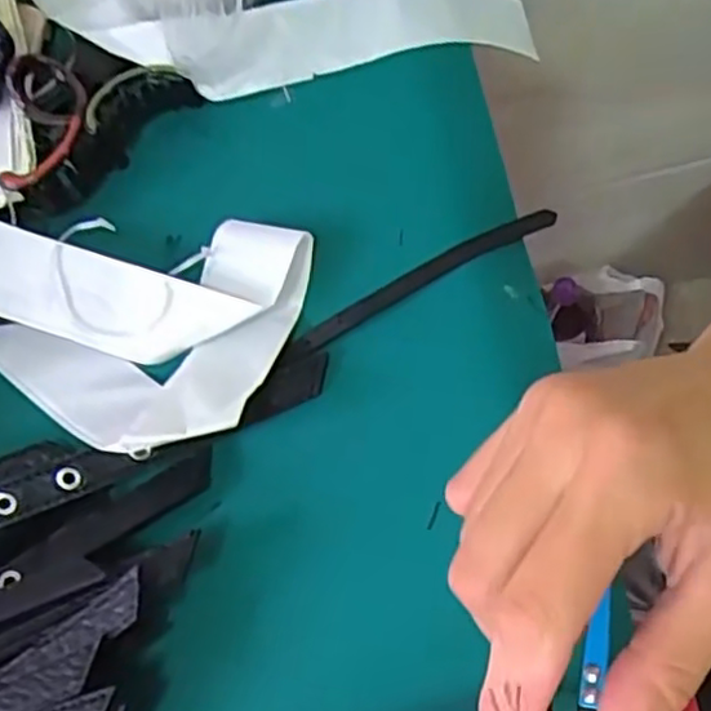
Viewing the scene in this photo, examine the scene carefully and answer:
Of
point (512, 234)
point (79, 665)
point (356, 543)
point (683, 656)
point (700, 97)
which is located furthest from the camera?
point (700, 97)

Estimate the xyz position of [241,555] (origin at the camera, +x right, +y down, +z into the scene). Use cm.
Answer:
(-5.0, 9.6, 39.9)

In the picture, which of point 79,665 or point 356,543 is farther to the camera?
point 356,543

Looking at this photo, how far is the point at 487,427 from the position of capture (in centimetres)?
40.9

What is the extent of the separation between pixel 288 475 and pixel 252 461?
0.019m

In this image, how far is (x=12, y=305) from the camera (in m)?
0.454

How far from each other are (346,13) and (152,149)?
0.137 metres

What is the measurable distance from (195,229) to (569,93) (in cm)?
43.2

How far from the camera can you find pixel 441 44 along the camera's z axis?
49.9cm

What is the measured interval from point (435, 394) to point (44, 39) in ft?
1.075

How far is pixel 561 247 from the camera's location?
1005 millimetres

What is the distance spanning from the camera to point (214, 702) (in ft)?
1.233

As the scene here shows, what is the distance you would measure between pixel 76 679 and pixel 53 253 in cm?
21.4

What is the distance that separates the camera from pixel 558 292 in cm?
100.0

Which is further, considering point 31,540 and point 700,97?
point 700,97

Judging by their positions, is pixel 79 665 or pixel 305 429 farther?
pixel 305 429

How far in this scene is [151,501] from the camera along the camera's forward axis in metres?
0.401

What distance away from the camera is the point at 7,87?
496 millimetres

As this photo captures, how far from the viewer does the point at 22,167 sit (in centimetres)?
49.5

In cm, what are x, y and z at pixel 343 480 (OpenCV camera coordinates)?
(-0.3, 6.3, 40.9)

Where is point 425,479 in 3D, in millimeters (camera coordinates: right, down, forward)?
(37, 63, 406)

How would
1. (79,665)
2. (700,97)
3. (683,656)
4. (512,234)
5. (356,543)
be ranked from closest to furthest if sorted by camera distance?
1. (683,656)
2. (79,665)
3. (356,543)
4. (512,234)
5. (700,97)

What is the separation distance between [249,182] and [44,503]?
22.7 centimetres
